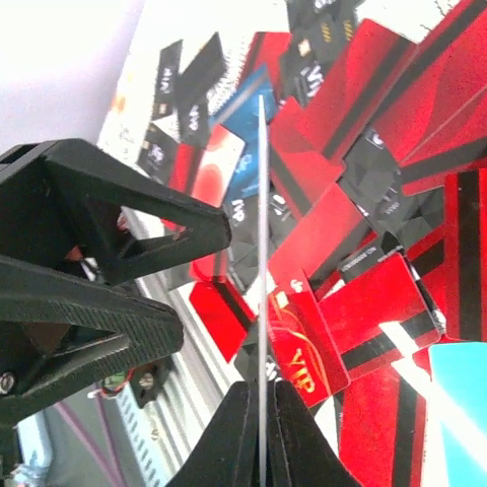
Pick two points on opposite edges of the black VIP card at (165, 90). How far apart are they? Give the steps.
True span ≈ 8.4 cm
Endpoints: (162, 117), (171, 43)
Span in the image = √((171 − 162)² + (117 − 43)²) = 75 px
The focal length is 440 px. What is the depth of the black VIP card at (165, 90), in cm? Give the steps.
Depth = focal length × true span / span in the image = 440 × 8.4 / 75 = 49.3 cm
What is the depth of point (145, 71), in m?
0.532
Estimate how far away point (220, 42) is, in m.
0.414
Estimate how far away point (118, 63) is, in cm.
61.3
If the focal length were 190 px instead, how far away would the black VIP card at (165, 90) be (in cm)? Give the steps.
Depth = focal length × true span / span in the image = 190 × 8.4 / 75 = 21.3 cm
